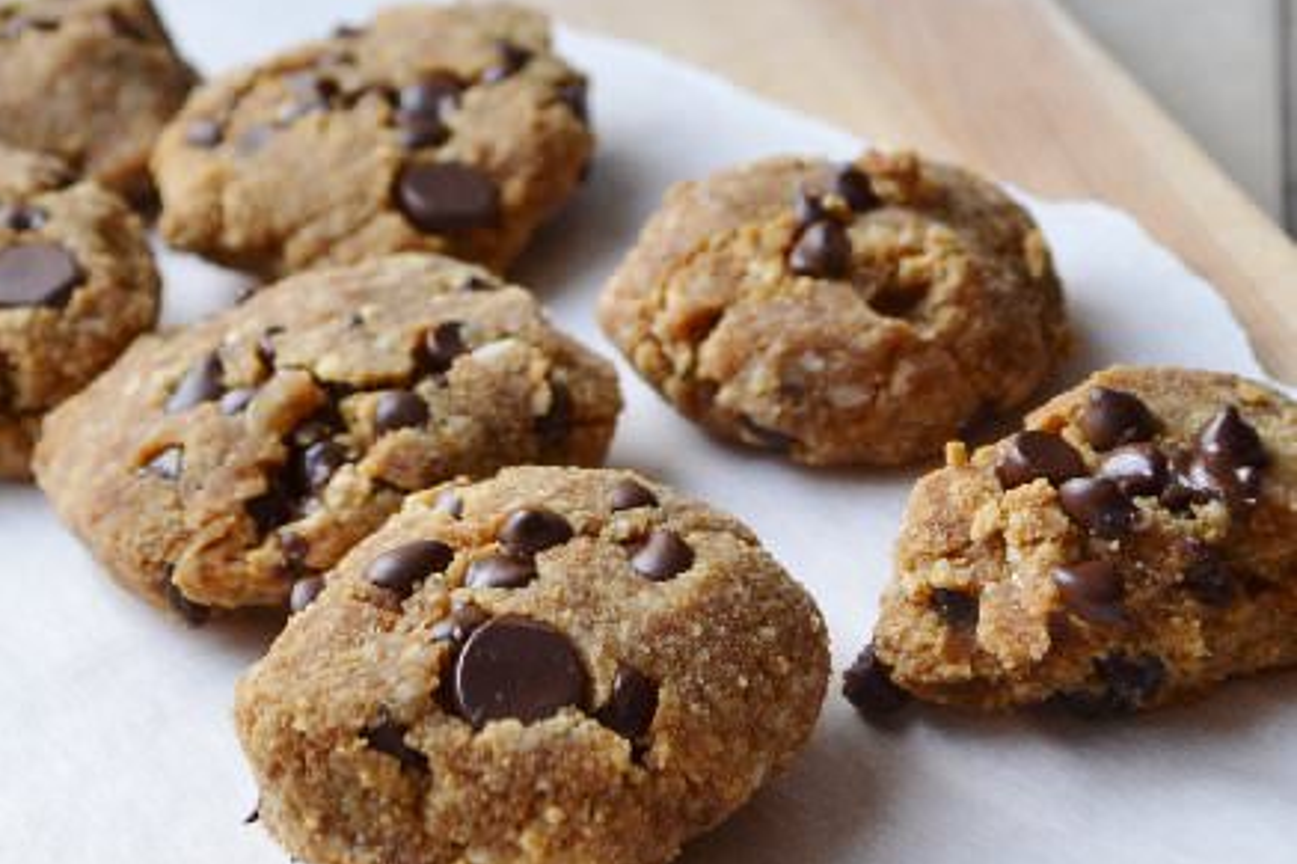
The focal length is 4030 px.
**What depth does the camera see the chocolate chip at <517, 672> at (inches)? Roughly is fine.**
The depth is 15 inches.

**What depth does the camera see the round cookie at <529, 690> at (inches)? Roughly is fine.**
15 inches, roughly.

